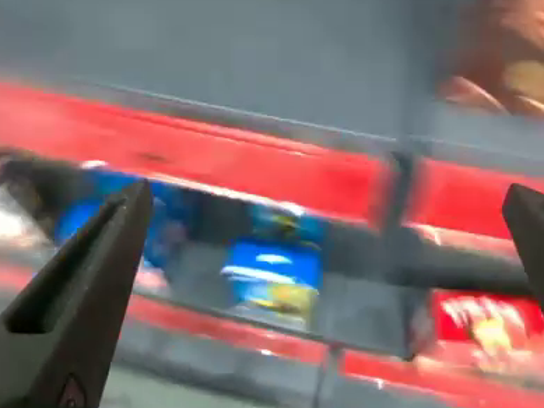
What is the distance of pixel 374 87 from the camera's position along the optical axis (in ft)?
0.779

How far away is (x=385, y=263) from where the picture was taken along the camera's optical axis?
604 mm

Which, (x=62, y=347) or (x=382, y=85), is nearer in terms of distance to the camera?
(x=62, y=347)

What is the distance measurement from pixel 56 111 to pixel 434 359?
0.450m

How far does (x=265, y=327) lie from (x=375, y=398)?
1.301ft

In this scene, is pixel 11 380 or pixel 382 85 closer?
pixel 11 380

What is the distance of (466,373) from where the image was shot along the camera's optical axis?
52.4 cm

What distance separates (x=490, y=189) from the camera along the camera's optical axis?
21.2cm

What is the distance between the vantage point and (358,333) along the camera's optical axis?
0.561 meters

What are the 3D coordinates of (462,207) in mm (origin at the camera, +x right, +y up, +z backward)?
(95, -2, -222)

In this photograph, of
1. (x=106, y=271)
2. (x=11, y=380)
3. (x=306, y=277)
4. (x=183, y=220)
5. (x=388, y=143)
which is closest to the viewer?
(x=11, y=380)

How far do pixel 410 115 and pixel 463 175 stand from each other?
4.1 centimetres

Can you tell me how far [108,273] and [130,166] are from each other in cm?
18.1

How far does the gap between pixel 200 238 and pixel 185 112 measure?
0.407 meters

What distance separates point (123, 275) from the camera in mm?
103

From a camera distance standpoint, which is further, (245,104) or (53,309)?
(245,104)

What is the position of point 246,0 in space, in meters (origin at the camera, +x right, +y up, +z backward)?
(-0.015, 0.122, -0.275)

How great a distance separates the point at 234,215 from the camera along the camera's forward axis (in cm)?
64.4

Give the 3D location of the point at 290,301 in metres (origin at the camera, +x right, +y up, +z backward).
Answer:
(0.021, -0.110, -0.515)

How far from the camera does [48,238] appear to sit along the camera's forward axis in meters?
0.596

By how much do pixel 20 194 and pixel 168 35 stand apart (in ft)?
1.264

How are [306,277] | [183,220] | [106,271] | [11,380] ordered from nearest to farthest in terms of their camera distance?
[11,380] < [106,271] < [306,277] < [183,220]

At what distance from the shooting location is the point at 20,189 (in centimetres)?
55.4
